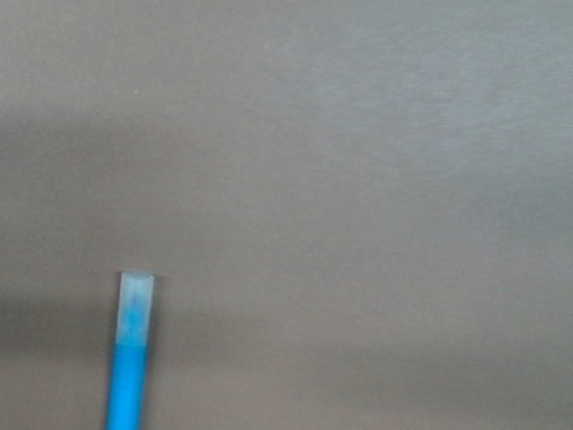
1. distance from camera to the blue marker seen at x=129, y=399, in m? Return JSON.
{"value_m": 0.306}
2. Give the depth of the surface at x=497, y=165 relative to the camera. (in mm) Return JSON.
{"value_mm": 319}
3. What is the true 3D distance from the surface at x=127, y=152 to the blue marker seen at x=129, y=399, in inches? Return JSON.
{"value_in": 4.7}
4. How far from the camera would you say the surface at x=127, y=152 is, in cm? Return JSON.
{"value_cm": 29.8}
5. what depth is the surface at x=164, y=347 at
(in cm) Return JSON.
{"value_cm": 31.5}
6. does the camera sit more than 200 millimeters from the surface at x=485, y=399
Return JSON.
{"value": true}
